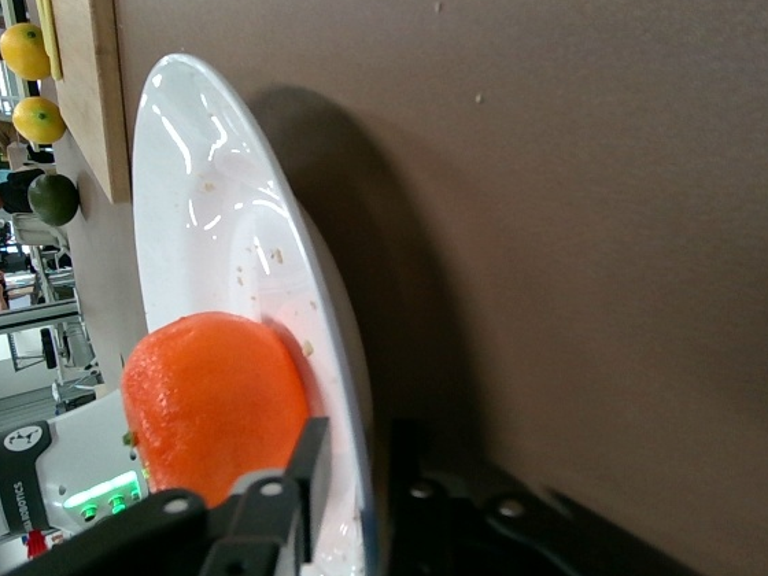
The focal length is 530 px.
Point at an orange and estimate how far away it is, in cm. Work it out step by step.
Position in the image: (214, 399)
Edge pixels: (132, 434), (299, 377)
Apparent span = √((299 - 132)² + (434 - 377)²) = 176 px
True span ≈ 5.9 cm
Distance from the camera = focal length × true span / apparent span = 530 × 5.9 / 176 = 17.8 cm
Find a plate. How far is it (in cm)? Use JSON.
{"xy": [225, 236], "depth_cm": 22.8}
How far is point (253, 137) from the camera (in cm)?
12.1
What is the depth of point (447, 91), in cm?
12.0
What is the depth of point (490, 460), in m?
0.130
